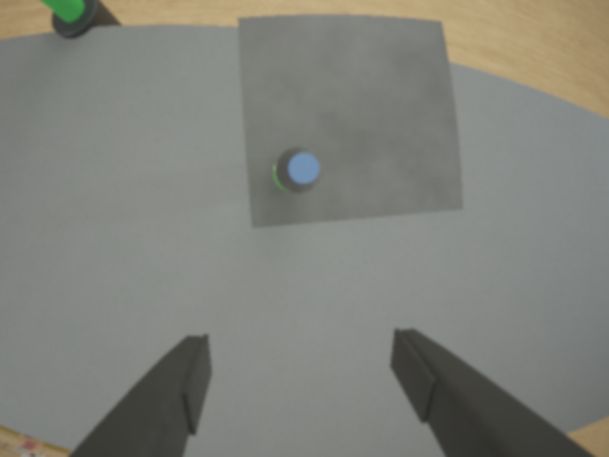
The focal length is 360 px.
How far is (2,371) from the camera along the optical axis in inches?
19.03

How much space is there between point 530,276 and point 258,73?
0.593m

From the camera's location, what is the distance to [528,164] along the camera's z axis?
550 millimetres

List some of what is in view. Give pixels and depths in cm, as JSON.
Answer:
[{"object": "bottle", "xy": [298, 170], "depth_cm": 34.8}]

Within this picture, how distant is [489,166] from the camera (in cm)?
54.0

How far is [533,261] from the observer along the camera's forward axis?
1.886 feet

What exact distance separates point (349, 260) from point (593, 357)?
715 mm

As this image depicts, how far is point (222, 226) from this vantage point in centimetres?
50.2

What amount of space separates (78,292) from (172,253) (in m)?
0.182

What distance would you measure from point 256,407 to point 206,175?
385 mm

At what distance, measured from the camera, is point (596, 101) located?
1441mm

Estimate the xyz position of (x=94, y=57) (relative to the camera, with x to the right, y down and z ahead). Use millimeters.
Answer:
(-326, -266, 444)

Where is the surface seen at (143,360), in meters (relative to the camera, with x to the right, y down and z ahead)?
(-0.260, 0.217, 0.513)

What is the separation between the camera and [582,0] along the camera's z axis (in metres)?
1.365

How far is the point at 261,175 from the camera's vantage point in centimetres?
49.8
